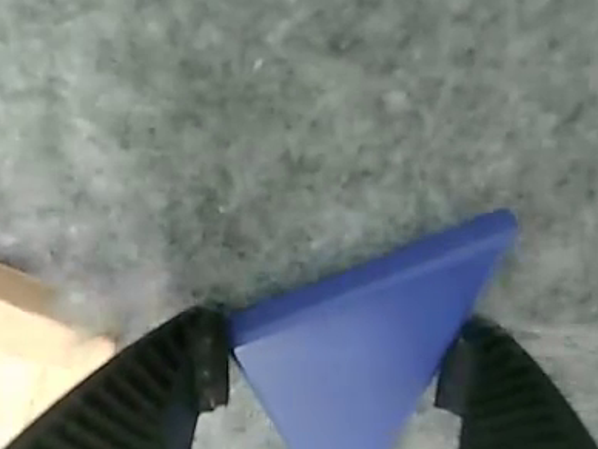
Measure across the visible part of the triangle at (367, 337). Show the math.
Actual size ≈ 2.9 cm
Edges: (288, 291), (433, 376)
Apparent size = √((433 - 288)² + (376 - 291)²) = 168 px
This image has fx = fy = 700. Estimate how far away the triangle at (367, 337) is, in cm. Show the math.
Depth = focal length × actual size / apparent size = 700 × 2.9 / 168 = 12.1 cm
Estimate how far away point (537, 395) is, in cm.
10.2
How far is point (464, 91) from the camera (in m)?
0.107
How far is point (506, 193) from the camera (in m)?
0.113
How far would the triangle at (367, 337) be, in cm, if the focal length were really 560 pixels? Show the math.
Depth = focal length × actual size / apparent size = 560 × 2.9 / 168 = 9.7 cm
